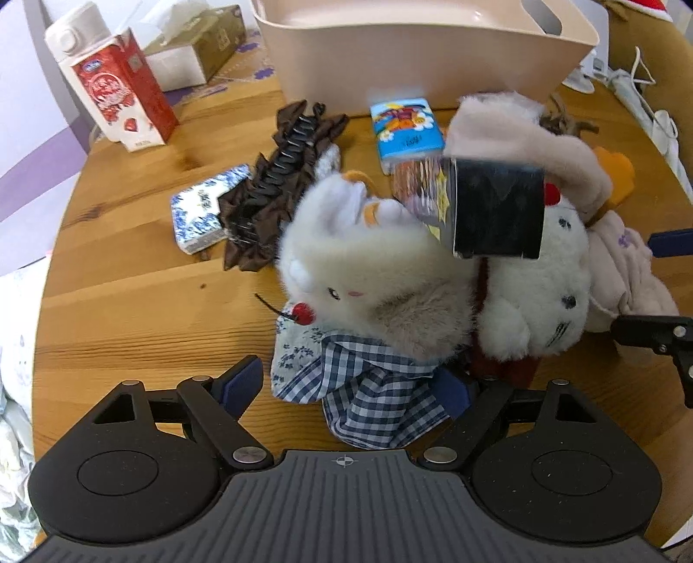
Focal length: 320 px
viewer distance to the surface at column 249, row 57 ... 32.6 cm
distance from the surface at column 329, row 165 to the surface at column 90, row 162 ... 31.5 cm
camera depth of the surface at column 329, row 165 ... 19.3 cm
